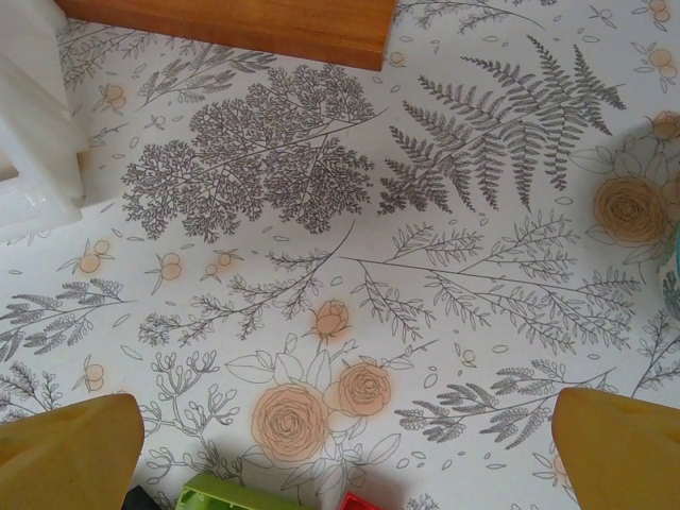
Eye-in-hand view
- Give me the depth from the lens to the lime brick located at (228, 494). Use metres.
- 0.188 m
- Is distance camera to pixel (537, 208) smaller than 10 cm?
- nope
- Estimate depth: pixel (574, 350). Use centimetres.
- 21.2 cm
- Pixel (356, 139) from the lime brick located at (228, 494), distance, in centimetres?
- 19.4 cm
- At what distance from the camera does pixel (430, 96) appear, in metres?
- 0.246 m
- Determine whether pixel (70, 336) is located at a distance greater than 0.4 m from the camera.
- nope
